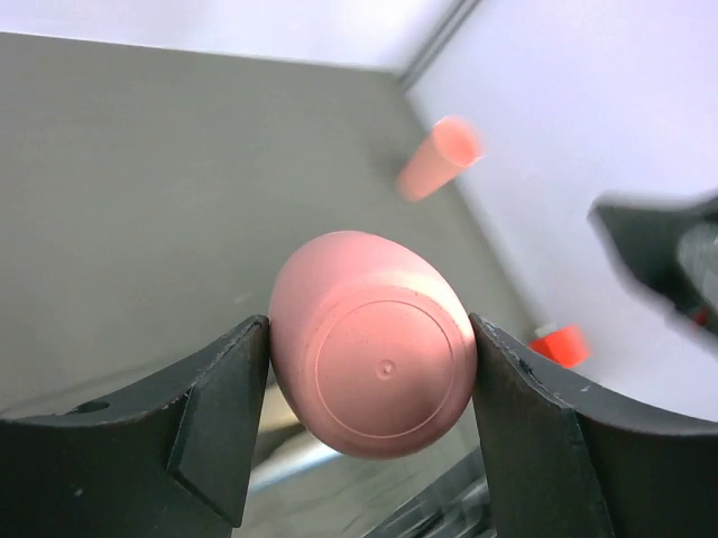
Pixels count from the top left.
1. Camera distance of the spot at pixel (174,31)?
roughly 62.6 cm
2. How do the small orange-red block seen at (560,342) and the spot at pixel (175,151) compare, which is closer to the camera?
the spot at pixel (175,151)
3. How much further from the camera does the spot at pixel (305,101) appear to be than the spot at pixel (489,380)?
roughly 63.7 cm
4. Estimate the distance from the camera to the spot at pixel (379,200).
roughly 73.3 cm
